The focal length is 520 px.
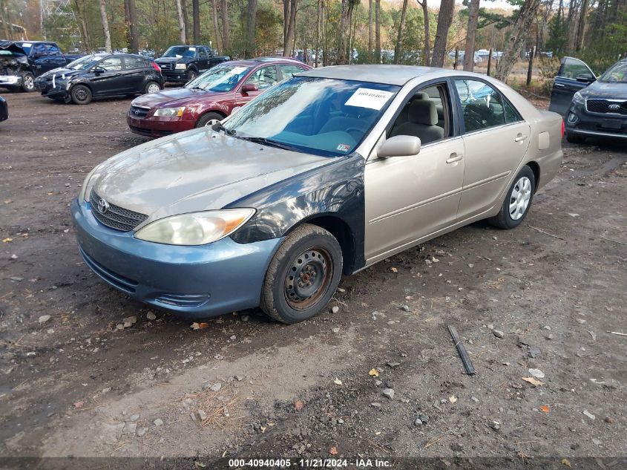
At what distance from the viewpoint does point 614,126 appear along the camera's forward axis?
9891 mm

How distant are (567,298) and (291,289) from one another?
7.88ft

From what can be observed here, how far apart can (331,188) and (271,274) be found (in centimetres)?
75

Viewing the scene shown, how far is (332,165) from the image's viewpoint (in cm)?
377

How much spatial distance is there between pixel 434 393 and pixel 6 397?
2.49 meters

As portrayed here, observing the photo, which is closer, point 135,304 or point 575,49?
point 135,304

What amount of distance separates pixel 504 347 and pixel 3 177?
23.6ft

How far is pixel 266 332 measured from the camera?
3.70 metres

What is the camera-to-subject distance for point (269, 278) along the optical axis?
347cm

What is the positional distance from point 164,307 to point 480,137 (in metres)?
3.26

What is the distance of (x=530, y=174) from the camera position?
571 cm

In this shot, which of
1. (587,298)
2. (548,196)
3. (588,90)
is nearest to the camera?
(587,298)

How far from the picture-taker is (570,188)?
25.3ft

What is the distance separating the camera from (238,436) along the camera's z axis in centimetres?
274

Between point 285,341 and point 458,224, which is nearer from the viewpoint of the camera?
point 285,341

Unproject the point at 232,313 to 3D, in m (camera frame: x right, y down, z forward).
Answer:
(-0.61, 0.60, 3.93)

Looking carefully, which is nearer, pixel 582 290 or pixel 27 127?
pixel 582 290

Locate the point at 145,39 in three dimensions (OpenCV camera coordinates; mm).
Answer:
(-14465, -16759, 44500)

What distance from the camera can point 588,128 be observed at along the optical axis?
33.9 feet

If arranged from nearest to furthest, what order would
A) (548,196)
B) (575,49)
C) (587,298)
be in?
(587,298) → (548,196) → (575,49)

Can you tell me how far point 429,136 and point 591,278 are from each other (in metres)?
2.00

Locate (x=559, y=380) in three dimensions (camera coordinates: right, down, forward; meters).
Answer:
(1.57, 0.93, 3.31)

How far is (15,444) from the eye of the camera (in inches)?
103
